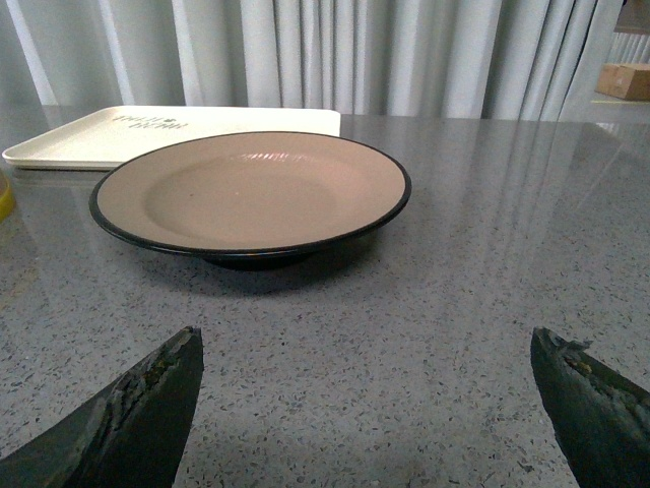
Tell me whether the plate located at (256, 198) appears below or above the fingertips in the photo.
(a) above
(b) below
(a) above
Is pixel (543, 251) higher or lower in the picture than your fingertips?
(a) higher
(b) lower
(a) higher
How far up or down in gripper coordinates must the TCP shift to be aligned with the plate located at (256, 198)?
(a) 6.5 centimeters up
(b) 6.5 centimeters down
(b) 6.5 centimeters down
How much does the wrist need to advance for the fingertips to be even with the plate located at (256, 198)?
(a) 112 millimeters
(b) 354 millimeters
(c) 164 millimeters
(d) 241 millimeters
(d) 241 millimeters
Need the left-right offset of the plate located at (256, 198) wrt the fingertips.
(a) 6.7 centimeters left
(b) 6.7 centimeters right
(a) 6.7 centimeters left
